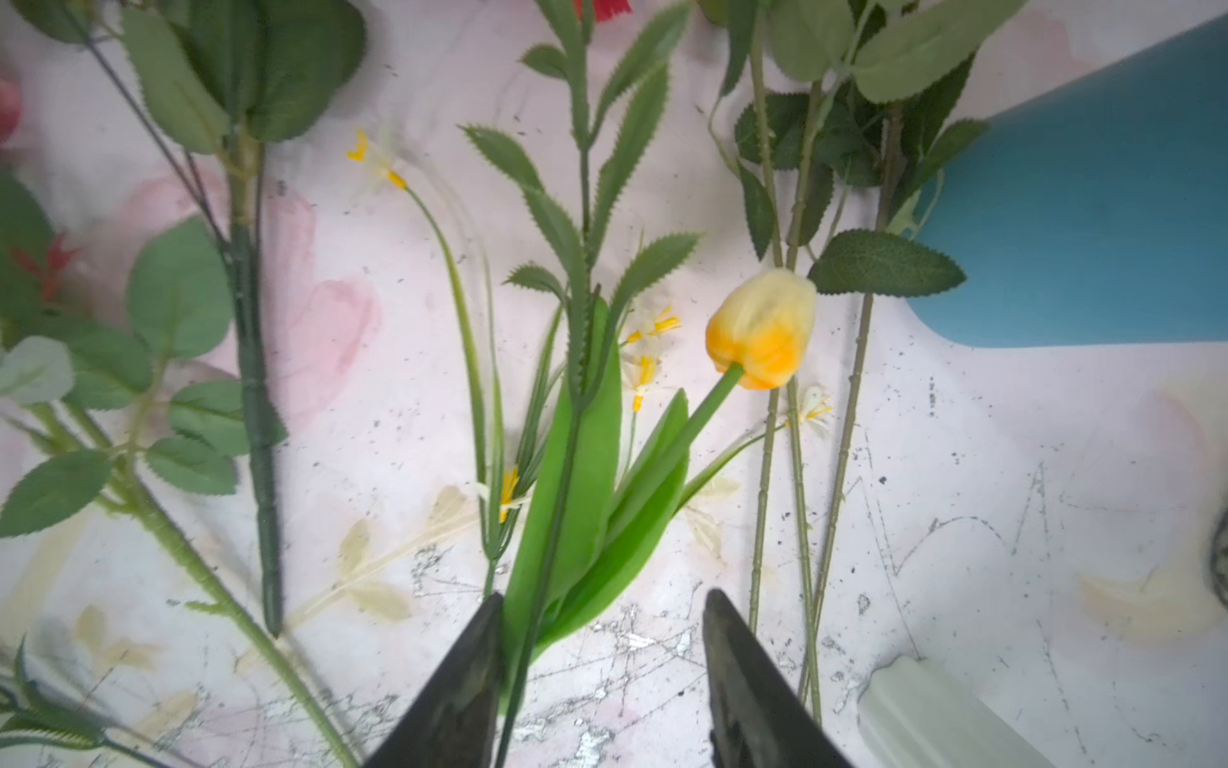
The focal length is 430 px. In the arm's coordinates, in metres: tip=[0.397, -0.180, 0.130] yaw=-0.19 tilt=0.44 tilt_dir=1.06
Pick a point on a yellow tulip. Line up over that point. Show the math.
Yellow tulip: at (761, 326)
Going straight down, the gripper lands at: (570, 472)
Error right in the image ≈ 0.057 m
Error up in the image ≈ 0.063 m
Image right, in the arm's axes = (cos(yaw), sin(yaw)) = (cos(-0.19), sin(-0.19)) = (0.982, -0.189)
Image up, in the arm's axes = (-sin(yaw), cos(yaw)) = (0.189, 0.982)
Move = error right · image right + error up · image up = 0.057 · (0.982, -0.189) + 0.063 · (0.189, 0.982) = (0.068, 0.051) m
New position = tip + move = (0.397, -0.180) + (0.068, 0.051) = (0.465, -0.129) m
Length of the move = √(0.068² + 0.051²) = 0.085 m
Already lined up (within 0.02 m)? 0.085 ≥ 0.02, so no
